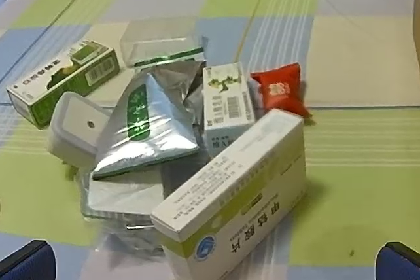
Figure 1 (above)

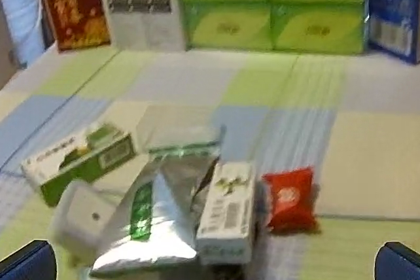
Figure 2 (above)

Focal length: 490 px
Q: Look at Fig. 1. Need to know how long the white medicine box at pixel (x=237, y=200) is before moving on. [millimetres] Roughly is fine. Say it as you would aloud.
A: One hundred twenty-six millimetres
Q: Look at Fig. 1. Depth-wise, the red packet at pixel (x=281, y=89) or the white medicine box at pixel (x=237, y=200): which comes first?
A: The white medicine box
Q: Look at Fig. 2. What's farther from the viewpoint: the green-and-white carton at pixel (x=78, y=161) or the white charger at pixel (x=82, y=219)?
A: The green-and-white carton
